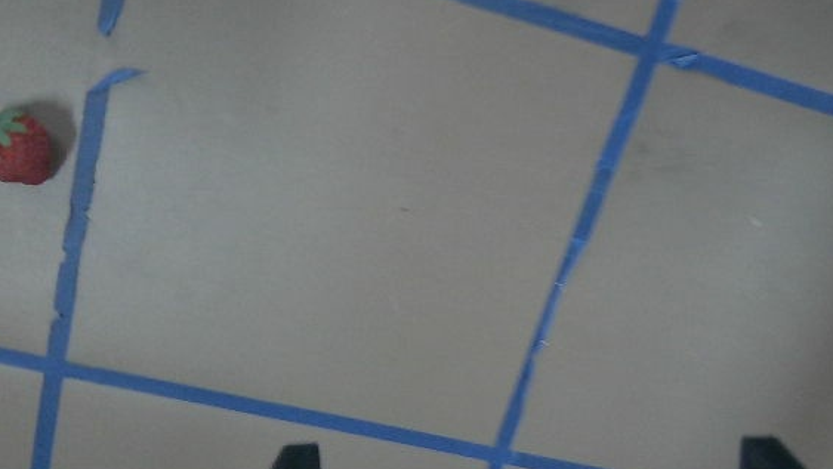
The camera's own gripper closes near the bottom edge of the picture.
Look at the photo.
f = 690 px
Homework: in the wrist camera image, how far above or below the gripper axis is the red strawberry (inches)? Roughly is fine. Spell it out.
=> Three inches up
Would the red strawberry remain out ahead of the end effector after it moves 10 inches forward?
=> Nope
Relative to where the hand is now, is the red strawberry left or right?
=> Left
